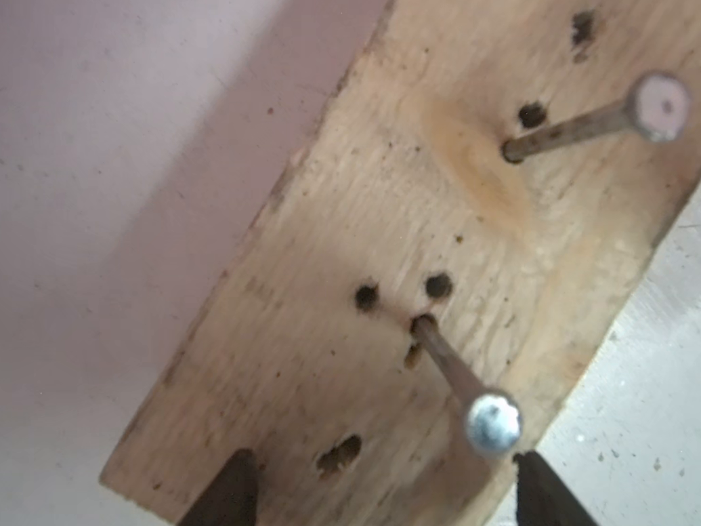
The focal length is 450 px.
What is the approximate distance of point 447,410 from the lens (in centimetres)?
10.3

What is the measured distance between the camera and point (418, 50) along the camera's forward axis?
0.091 meters

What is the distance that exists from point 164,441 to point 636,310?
0.453 feet

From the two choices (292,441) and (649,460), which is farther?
(649,460)

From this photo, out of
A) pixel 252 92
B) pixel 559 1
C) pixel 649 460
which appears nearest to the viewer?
pixel 559 1

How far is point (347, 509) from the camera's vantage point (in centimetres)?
10.6

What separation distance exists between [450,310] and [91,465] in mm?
116

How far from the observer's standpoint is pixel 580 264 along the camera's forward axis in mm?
99

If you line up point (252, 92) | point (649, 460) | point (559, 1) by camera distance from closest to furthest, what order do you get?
point (559, 1) < point (252, 92) < point (649, 460)

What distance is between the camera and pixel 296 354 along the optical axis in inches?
3.95

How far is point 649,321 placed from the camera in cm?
14.2

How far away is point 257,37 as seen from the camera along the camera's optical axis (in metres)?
0.125

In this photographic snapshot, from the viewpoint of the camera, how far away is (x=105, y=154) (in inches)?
5.12

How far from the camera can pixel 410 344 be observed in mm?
101

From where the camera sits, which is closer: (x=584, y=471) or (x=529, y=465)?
(x=529, y=465)

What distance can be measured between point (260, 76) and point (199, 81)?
0.055 feet

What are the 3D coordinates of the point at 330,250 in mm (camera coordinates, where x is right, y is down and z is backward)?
(-4, -3, -97)

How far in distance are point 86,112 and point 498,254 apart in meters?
0.116

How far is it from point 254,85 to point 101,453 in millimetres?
110

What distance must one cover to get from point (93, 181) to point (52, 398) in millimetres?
60

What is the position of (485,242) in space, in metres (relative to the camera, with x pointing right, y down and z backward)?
(0.030, -0.005, -0.098)

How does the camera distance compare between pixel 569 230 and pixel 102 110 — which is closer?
pixel 569 230

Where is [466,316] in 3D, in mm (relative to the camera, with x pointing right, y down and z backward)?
(26, 11, -100)
